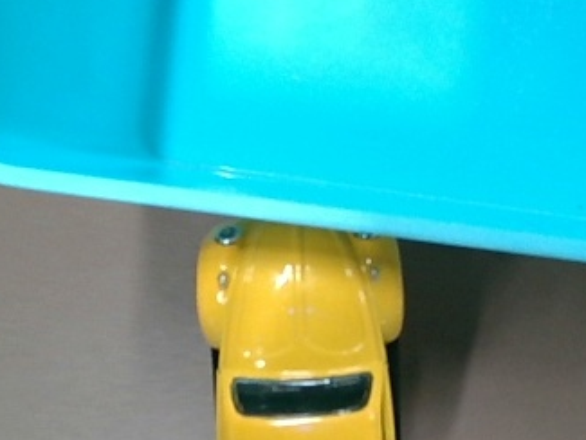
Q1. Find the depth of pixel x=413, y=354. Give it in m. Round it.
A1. 0.24 m

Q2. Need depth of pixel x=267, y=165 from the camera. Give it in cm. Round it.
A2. 24 cm

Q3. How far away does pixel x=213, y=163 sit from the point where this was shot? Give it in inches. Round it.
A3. 9 in

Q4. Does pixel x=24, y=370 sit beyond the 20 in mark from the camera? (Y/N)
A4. N

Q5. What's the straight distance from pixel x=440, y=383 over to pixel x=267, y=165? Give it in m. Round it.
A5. 0.10 m

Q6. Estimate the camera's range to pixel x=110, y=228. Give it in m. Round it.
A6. 0.24 m

